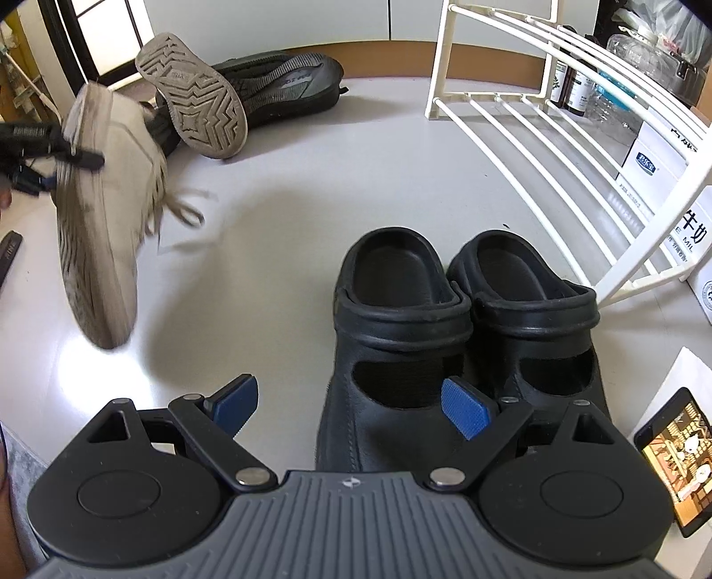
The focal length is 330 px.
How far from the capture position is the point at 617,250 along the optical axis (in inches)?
13.03

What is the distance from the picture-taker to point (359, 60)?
0.563 metres

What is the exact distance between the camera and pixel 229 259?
14.24 inches

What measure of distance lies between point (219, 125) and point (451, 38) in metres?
0.386

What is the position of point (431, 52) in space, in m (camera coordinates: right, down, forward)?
(0.168, -0.530, 0.541)

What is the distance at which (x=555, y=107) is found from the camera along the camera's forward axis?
0.463 m

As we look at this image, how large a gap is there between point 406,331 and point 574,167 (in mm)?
388

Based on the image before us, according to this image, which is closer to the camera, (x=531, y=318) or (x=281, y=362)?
(x=531, y=318)

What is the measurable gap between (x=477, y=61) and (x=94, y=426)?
820 millimetres

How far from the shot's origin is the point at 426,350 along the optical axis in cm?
18.0

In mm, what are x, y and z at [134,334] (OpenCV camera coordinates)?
(-254, 39, 320)

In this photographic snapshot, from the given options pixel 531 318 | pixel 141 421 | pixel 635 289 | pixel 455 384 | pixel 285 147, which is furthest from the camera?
pixel 285 147

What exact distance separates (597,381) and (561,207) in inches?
11.38

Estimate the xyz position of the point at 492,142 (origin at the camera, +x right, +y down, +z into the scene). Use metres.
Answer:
(0.225, -0.255, 0.453)

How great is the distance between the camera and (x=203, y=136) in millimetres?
436

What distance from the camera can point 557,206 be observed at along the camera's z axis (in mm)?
373

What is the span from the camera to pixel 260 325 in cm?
31.5

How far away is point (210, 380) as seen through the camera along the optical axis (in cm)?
28.9

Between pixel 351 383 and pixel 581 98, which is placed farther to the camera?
pixel 581 98

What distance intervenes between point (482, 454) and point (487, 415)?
2.8cm

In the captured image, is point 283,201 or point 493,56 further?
point 493,56

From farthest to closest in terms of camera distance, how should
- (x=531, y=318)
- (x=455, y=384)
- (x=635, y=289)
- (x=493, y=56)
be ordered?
(x=493, y=56) > (x=635, y=289) > (x=531, y=318) > (x=455, y=384)

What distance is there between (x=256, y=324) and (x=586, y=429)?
294 millimetres
